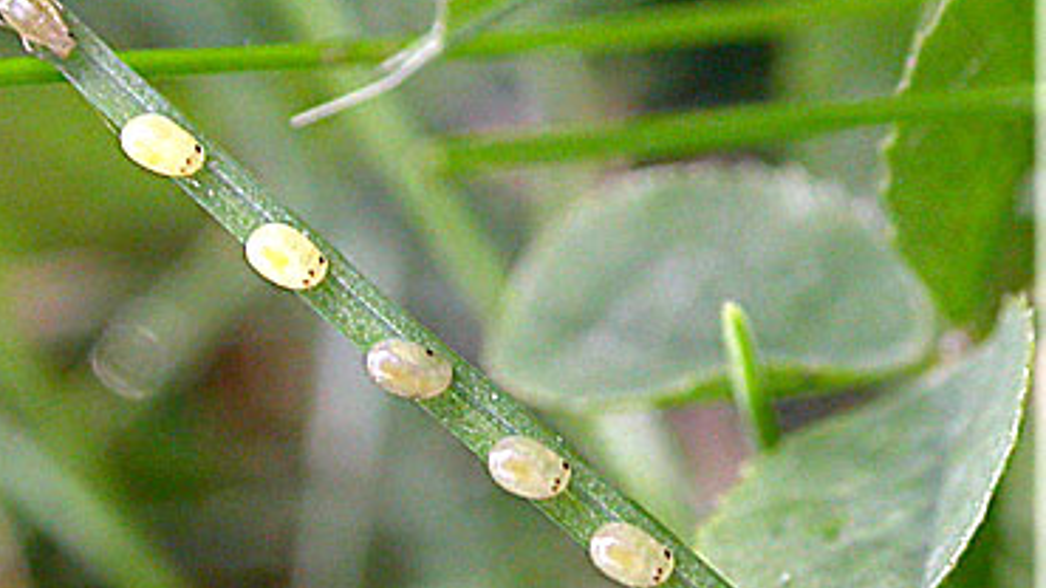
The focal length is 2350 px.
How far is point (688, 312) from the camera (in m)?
0.061
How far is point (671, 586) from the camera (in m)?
0.046
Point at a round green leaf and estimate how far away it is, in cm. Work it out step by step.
Location: (677, 289)
Endpoints: (501, 312), (908, 272)
Span in pixels = √((908 - 501)² + (312 - 272)²) = 409 px
Real span ≈ 1.1 cm
Depth = focal length · real span / span in pixels = 2350 · 1.1 / 409 = 6.3 cm
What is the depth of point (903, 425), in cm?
5.4
